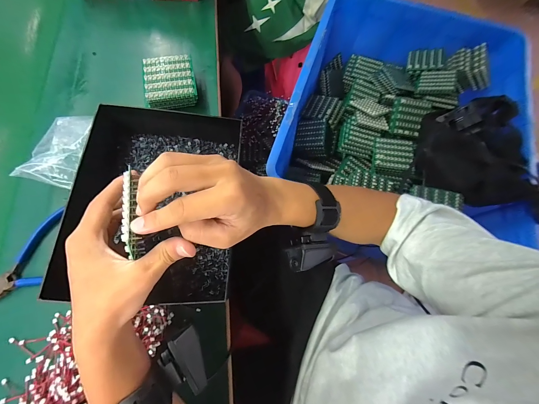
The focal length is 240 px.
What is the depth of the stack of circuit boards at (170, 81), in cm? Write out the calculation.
Endpoints: (144, 81), (195, 81)
True size ≈ 8.8 cm
Size in pixels = 195 - 144 = 51 px
Distance = focal length * true size / size in pixels = 240 * 8.8 / 51 = 41.4 cm
